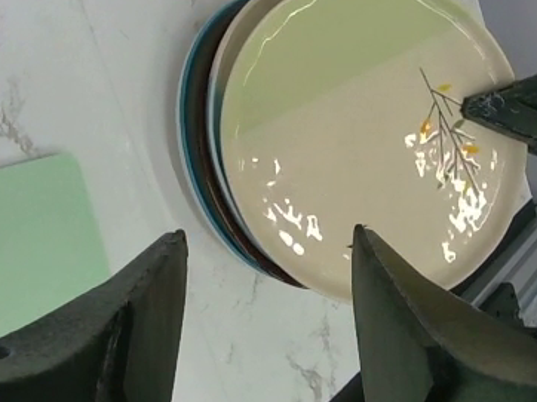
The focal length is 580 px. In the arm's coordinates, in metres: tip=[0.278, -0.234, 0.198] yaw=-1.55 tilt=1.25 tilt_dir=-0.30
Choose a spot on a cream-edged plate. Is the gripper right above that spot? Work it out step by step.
Cream-edged plate: pixel (346, 134)
Going straight down, the gripper lands at: (12, 280)
Gap right in the image ≈ 0.177 m
Gap up in the image ≈ 0.096 m
Image right, in the arm's axes = (cos(yaw), sin(yaw)) = (cos(-1.55), sin(-1.55)) = (0.021, -1.000)
Image up, in the arm's axes = (-sin(yaw), cos(yaw)) = (1.000, 0.021)
Move = gap right × image right + gap up × image up = 0.177 × (0.021, -1.000) + 0.096 × (1.000, 0.021) = (0.100, -0.175) m
New position = tip + move = (0.278, -0.234) + (0.100, -0.175) = (0.378, -0.409) m
Distance to move = √(0.100² + (-0.175)²) = 0.202 m
Lined up (within 0.02 m)? 0.202 ≥ 0.02, so no
